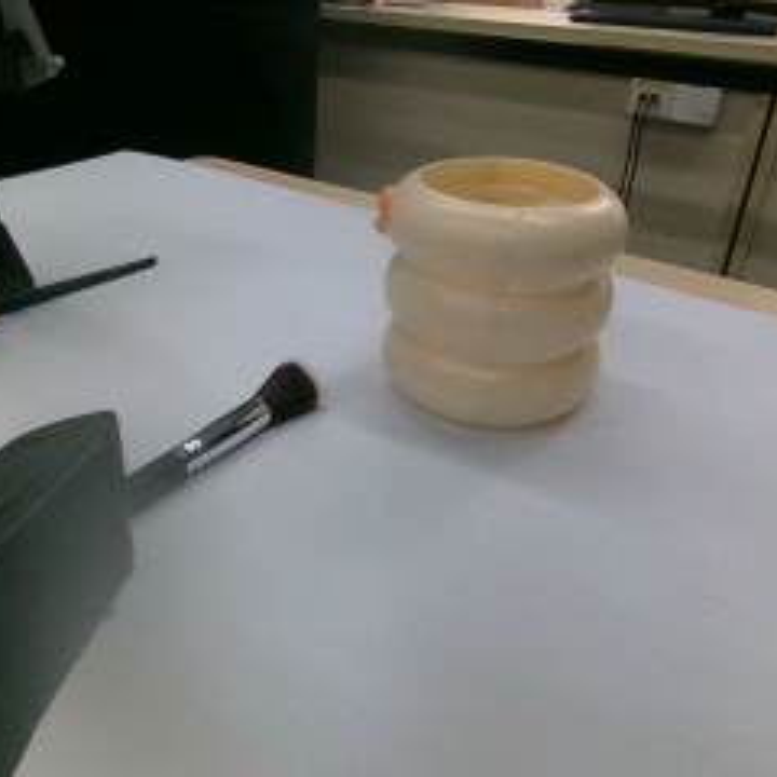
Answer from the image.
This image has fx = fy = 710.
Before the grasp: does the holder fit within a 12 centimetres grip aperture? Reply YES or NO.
YES
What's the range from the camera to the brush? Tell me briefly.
Depth: 29.3 centimetres.
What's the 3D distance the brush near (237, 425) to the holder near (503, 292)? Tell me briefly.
Approximately 12.2 centimetres.
